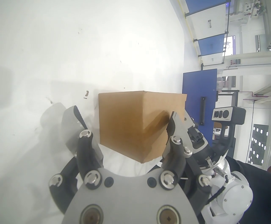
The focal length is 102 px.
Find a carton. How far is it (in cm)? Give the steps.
Location: (131, 122)
Edge pixels: (137, 161), (143, 90)
Span in the image = sqrt((143 - 137)^2 + (161 - 90)^2) = 71 px
True span ≈ 7.8 cm
Distance from the camera = focal length * true span / span in the image = 102 * 7.8 / 71 = 11.2 cm
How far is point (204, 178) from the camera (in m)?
0.07
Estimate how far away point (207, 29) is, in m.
3.18
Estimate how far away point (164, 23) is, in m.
0.32
